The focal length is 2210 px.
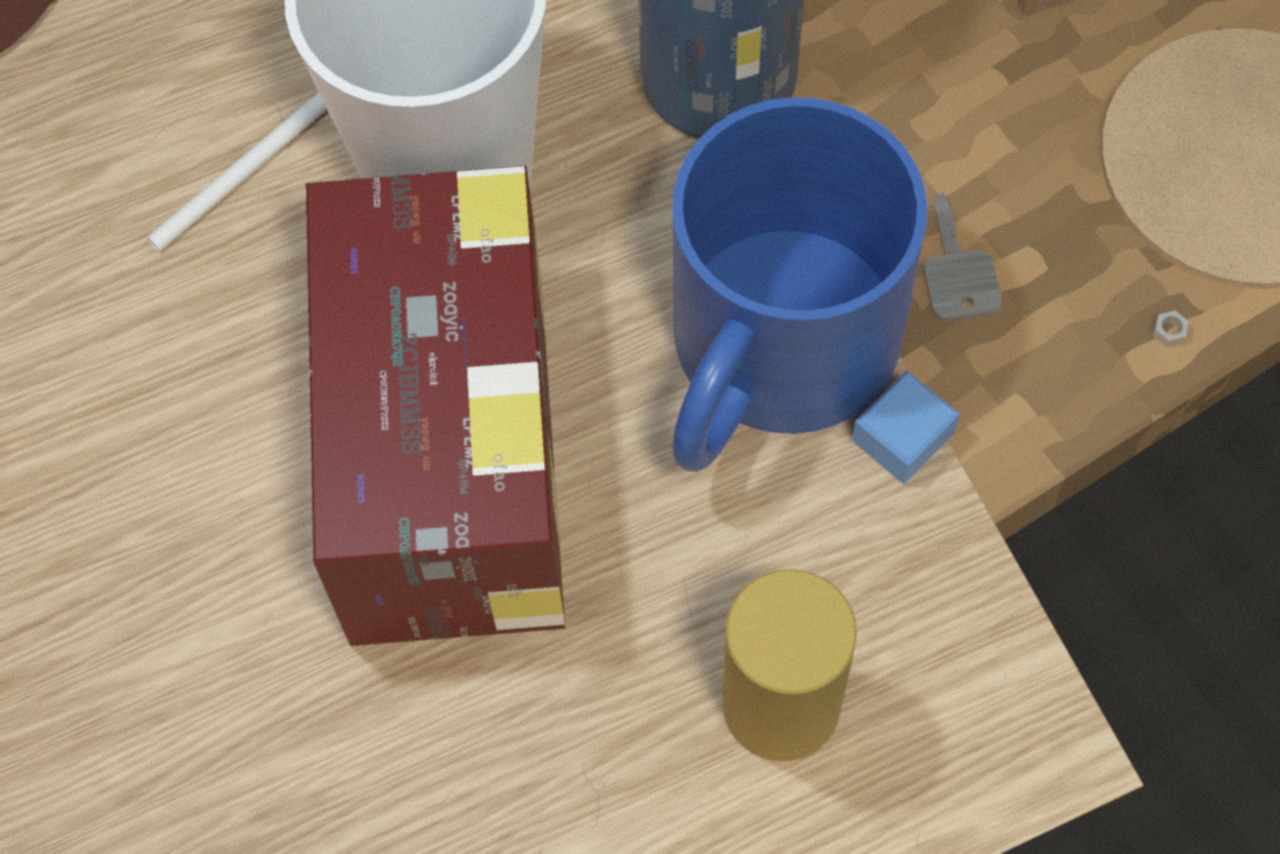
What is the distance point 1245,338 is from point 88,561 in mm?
373

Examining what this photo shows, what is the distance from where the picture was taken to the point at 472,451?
61.5 cm

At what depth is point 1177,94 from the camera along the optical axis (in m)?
0.741

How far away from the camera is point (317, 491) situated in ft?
2.005

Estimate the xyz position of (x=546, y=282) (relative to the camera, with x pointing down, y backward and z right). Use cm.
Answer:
(-4.7, -72.0, -3.1)

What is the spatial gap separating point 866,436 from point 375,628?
0.529 ft

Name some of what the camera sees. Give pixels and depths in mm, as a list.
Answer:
- nut (1175, 321): 709 mm
- cylinder (787, 663): 594 mm

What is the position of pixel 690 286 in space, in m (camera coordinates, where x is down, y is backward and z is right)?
(-0.041, -0.644, 0.015)

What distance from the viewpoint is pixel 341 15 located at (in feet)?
2.213

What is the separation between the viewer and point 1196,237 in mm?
719

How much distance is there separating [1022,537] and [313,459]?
33.59 inches

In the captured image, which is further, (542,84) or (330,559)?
(542,84)

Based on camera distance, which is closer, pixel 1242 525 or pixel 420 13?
pixel 420 13

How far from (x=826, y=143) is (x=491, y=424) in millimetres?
139

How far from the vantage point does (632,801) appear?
649 millimetres

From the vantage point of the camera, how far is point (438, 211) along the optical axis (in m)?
0.647

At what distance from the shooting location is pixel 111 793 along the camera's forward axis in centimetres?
65.3

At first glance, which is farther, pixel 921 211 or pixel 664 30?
pixel 664 30
